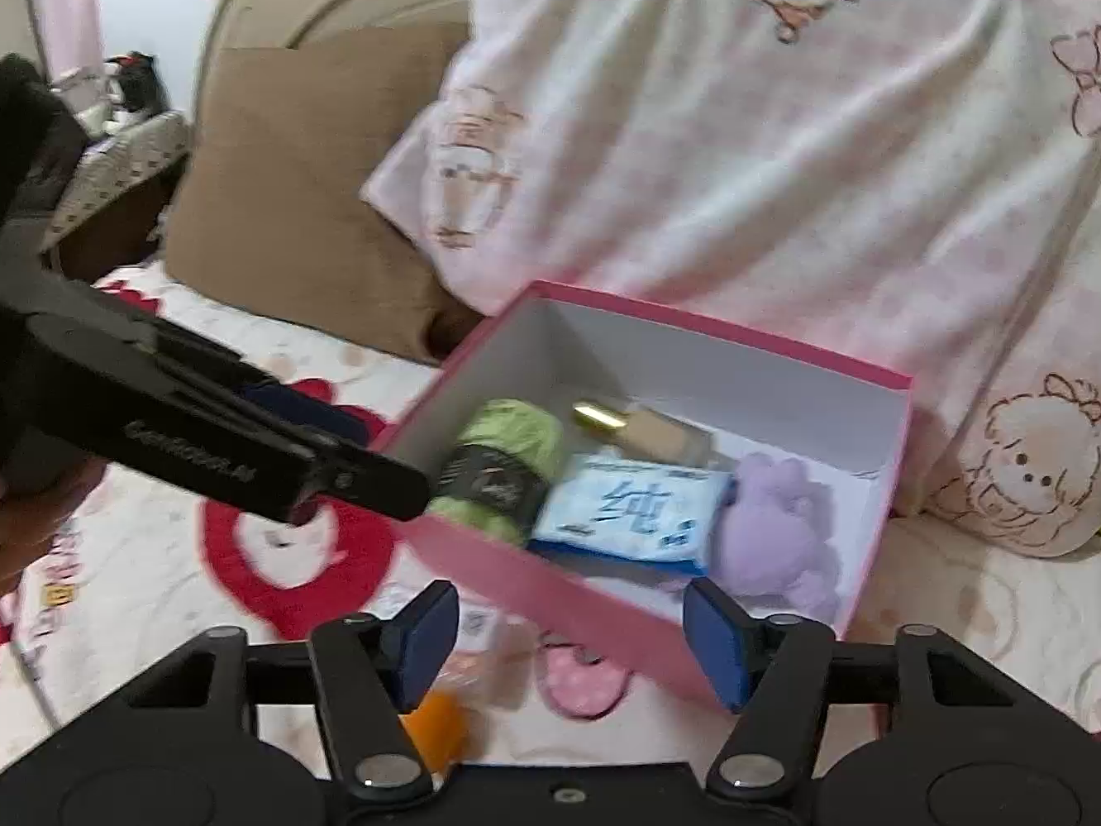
If you guide a person sharing the camera's view toward the purple plush by clock directions, with 12 straight ahead, is it closer to 9 o'clock or 3 o'clock? Format: JSON
Answer:
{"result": "3 o'clock"}
To group a napkin with the brown pillow seen at (303, 188), which side of the photo, left or right, should it be placed on? Format: JSON
Answer:
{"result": "left"}
A hand sweeping in sideways from the left side of the frame would come level with which one first, the small orange-and-white packet seen at (444, 709) or the blue-and-white tissue pack? Format: JSON
Answer:
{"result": "the small orange-and-white packet"}
Reading the scene right to left like a line of text, which comes first, the purple plush or the green yarn ball? Format: JSON
Answer:
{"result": "the purple plush"}
In pixel coordinates, is x of the small orange-and-white packet seen at (444, 709) minus x of the gold-capped beige bottle seen at (643, 427) positive or negative? Format: JSON
Answer:
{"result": "negative"}
